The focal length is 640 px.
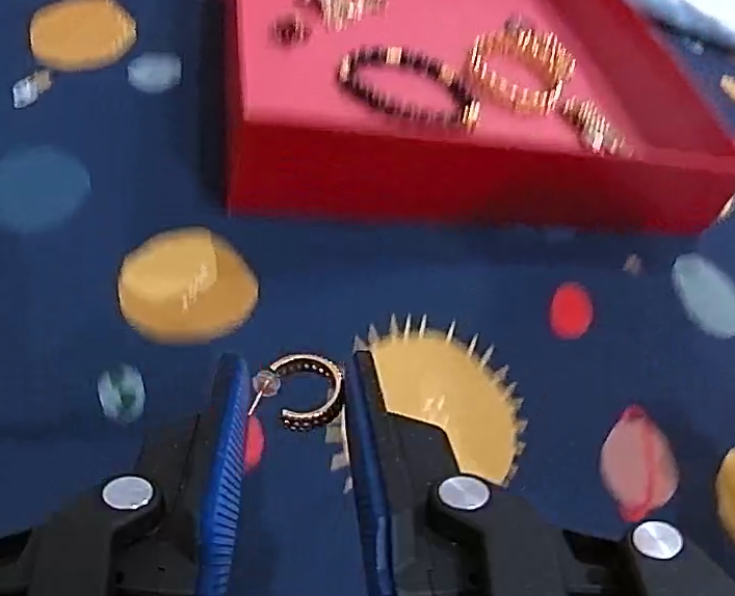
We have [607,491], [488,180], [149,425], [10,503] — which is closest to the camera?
[10,503]

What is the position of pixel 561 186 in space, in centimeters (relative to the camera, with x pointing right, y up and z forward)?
(7.9, 4.3, 24.6)

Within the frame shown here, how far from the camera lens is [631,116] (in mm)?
345

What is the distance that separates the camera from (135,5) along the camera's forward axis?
0.946ft

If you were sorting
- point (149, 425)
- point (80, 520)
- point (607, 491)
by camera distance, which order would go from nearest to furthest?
point (80, 520), point (149, 425), point (607, 491)

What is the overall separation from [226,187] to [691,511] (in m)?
0.215

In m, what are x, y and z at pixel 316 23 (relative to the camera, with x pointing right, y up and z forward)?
(-0.025, 0.145, 0.317)

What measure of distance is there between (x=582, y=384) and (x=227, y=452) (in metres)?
0.177

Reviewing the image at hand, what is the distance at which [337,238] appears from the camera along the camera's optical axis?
238 mm

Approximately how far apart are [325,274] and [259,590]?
112mm

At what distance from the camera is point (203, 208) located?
22.9 centimetres

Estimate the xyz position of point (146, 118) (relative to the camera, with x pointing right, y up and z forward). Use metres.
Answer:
(-0.091, 0.073, 0.246)

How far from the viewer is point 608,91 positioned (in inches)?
14.18

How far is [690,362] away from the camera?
252 millimetres

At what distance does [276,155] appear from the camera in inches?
8.15

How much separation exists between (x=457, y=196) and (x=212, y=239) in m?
0.093

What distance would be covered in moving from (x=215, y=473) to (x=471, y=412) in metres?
0.145

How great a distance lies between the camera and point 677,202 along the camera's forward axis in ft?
0.889

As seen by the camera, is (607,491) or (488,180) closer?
(607,491)

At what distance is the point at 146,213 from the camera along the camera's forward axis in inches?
8.66

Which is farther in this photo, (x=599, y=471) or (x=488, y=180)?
(x=488, y=180)

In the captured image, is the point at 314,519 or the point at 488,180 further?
the point at 488,180

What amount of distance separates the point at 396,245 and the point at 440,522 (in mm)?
174
